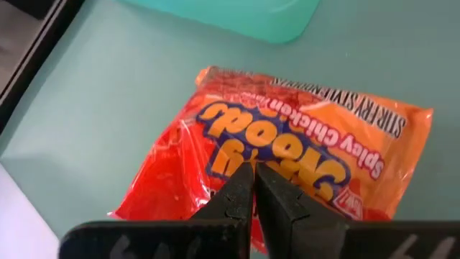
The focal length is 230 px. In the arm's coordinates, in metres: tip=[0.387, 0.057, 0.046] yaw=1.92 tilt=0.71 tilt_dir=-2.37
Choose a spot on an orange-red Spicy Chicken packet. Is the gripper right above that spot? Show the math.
Orange-red Spicy Chicken packet: pixel (302, 154)
Where the gripper would land: (274, 181)
Error right in the image ≈ 0.022 m
Error up in the image ≈ 0.008 m
Image right, in the arm's axes = (cos(yaw), sin(yaw)) = (cos(1.92), sin(1.92)) = (-0.342, 0.940)
Image up, in the arm's axes = (-sin(yaw), cos(yaw)) = (-0.940, -0.342)
Move = error right × image right + error up × image up = 0.022 × (-0.342, 0.940) + 0.008 × (-0.940, -0.342) = (-0.015, 0.018) m
New position = tip + move = (0.387, 0.057) + (-0.015, 0.018) = (0.372, 0.075) m
Distance to move = √((-0.015)² + 0.018²) = 0.023 m
Lined up (within 0.02 m)? 0.023 ≥ 0.02, so no
